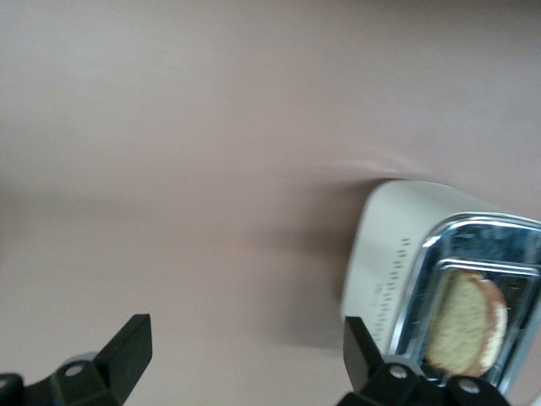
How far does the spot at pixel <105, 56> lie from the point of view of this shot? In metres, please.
0.400
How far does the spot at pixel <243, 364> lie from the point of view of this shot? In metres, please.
0.545
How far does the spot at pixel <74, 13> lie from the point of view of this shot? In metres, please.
0.385
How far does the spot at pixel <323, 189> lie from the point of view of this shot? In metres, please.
0.468
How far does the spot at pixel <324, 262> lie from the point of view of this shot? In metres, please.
0.501
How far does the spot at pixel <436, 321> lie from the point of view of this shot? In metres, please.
0.333
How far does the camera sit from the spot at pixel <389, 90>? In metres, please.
0.435
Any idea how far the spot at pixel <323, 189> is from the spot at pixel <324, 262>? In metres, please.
0.115
